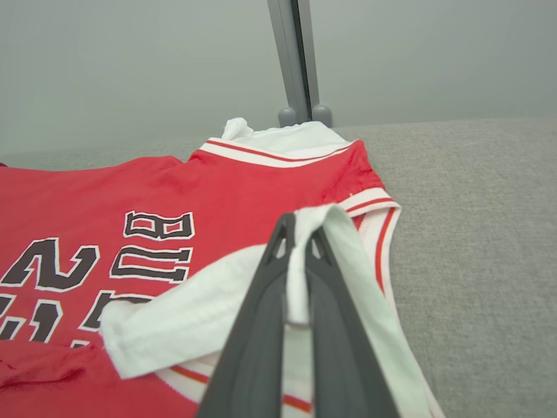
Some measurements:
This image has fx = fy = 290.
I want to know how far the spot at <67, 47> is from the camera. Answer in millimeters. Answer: 572
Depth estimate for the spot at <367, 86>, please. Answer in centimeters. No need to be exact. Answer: 51
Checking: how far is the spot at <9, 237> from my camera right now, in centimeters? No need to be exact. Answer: 25
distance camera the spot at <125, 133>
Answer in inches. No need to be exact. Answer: 28
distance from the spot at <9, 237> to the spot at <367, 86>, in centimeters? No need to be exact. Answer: 53
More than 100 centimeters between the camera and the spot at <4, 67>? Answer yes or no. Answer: No.
